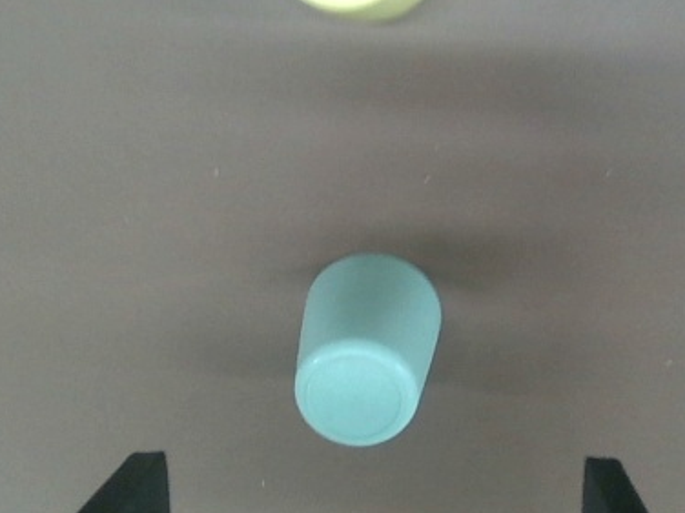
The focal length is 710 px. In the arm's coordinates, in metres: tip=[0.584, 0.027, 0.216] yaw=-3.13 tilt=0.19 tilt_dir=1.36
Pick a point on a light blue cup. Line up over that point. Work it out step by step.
Light blue cup: pixel (370, 333)
Going straight down, the gripper lands at: (421, 206)
Error right in the image ≈ -0.020 m
Error up in the image ≈ -0.039 m
Image right, in the arm's axes = (cos(yaw), sin(yaw)) = (cos(-3.13), sin(-3.13)) = (-1.000, -0.012)
Image up, in the arm's axes = (-sin(yaw), cos(yaw)) = (0.012, -1.000)
Move = error right × image right + error up × image up = -0.020 × (-1.000, -0.012) + (-0.039) × (0.012, -1.000) = (0.020, 0.039) m
New position = tip + move = (0.584, 0.027) + (0.020, 0.039) = (0.604, 0.066) m
Distance to move = √(0.020² + 0.039²) = 0.044 m
Lined up already (within 0.02 m)? 0.044 ≥ 0.02, so no
